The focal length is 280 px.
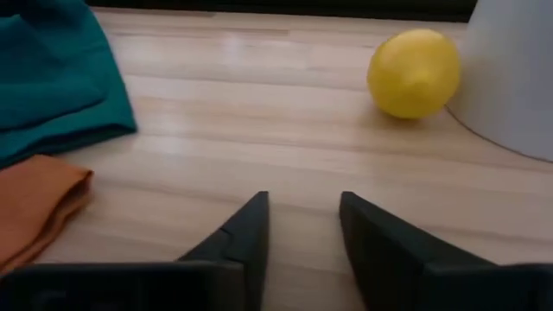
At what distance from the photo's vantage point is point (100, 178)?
0.106 meters

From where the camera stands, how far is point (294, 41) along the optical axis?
17.6cm

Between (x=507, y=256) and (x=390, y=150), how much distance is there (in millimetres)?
49

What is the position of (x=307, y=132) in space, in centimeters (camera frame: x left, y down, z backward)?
(-1.4, -1.1, -11.9)

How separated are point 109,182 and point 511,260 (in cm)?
13.5

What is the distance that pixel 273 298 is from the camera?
0.077 meters

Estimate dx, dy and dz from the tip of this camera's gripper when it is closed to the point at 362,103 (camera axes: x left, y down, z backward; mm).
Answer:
(-31, -45, -23)

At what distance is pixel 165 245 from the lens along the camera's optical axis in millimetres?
87

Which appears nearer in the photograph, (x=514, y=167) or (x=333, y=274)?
(x=333, y=274)

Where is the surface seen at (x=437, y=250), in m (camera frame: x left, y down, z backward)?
(-0.037, 0.021, -0.063)

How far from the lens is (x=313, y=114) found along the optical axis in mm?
127

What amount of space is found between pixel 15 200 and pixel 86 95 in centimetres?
6.2

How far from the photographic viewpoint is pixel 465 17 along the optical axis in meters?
0.200

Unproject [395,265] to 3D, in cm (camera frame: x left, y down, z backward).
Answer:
(-3.0, 2.6, -6.9)

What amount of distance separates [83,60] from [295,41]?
0.403ft

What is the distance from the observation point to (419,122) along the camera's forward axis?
12.2 cm

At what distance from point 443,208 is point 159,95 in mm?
132

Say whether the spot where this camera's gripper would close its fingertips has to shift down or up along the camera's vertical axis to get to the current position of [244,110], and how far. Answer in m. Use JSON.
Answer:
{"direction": "up", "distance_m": 0.041}

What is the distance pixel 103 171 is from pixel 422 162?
123 millimetres

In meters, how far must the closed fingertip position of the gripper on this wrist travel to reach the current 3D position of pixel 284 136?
0.030

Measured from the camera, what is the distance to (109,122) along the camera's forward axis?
0.397 ft

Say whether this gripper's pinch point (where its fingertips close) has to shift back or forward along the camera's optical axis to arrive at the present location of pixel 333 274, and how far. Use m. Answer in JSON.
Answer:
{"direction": "back", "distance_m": 0.029}

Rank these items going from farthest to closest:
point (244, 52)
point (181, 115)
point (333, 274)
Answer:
1. point (244, 52)
2. point (181, 115)
3. point (333, 274)

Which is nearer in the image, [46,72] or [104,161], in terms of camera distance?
[104,161]

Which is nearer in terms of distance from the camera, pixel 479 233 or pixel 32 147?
pixel 479 233

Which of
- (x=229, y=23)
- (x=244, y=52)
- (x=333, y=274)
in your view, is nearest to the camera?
(x=333, y=274)

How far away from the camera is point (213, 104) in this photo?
13.4 centimetres
